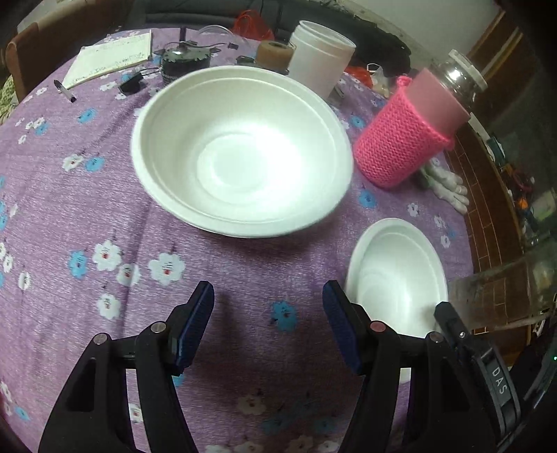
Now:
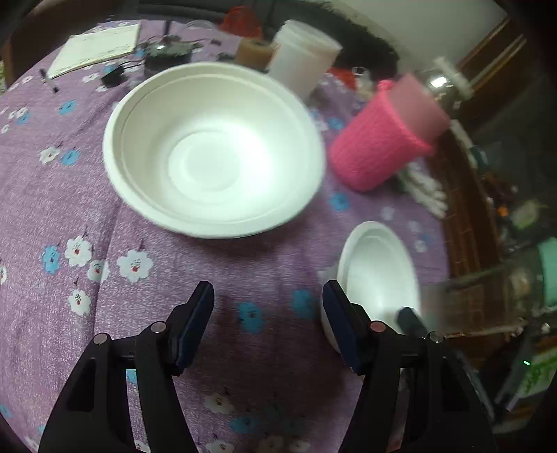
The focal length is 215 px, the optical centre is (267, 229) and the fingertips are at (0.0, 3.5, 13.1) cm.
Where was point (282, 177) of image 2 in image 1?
[312, 176]
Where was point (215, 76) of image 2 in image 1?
[238, 79]
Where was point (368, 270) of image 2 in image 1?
[392, 267]
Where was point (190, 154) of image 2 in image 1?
[218, 156]
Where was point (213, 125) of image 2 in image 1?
[239, 127]
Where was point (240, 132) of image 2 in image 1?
[265, 134]
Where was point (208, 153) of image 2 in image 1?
[235, 155]
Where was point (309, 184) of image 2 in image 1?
[339, 182]
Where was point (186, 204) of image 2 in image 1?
[217, 206]
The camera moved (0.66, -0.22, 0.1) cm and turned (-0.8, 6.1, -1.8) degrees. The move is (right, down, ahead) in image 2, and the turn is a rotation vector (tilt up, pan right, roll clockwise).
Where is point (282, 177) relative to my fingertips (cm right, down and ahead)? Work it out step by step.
In image 1: (312, 176)
Lens distortion: small
Without the rotation = (312, 176) rotated by (0.8, -6.1, 1.8) degrees = (290, 175)
Shift in x = 290 - 282 = 8 px, too small to triangulate
Depth ≈ 14.9 cm
Right of the camera = (x - centre x) * depth / focal length = (282 - 267) * 14.9 / 215 = 1.0 cm
Down from the camera = (y - centre y) * depth / focal length = (177 - 229) * 14.9 / 215 = -3.6 cm
Offset = (right, down, depth) - fingertips = (1.0, -3.6, 14.9) - (0.0, 3.5, 13.1) = (1.0, -7.1, 1.8) cm
Between the fingers? no
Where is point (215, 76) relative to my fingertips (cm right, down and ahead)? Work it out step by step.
In image 1: (238, 79)
Lens distortion: too large to triangulate
Depth ≈ 14.1 cm
Right of the camera ≈ -4.3 cm
Down from the camera ≈ -12.6 cm
Offset = (right, down, depth) - fingertips = (-4.3, -12.6, 14.1) - (0.0, 3.5, 13.1) = (-4.3, -16.1, 1.0) cm
Between the fingers? no
